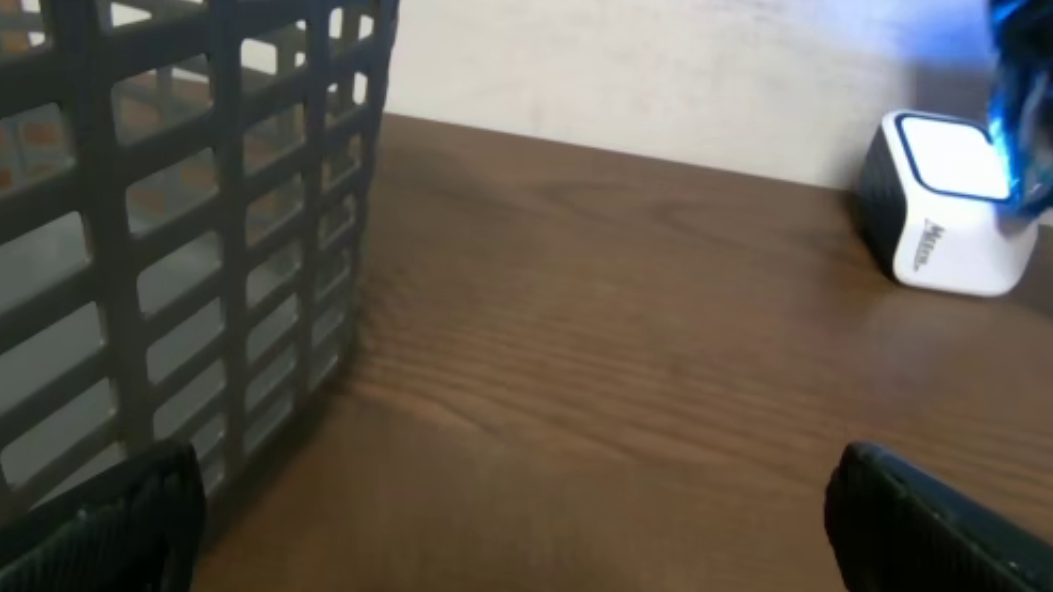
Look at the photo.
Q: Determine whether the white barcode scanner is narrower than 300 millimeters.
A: Yes
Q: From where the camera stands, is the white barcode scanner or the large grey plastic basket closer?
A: The large grey plastic basket
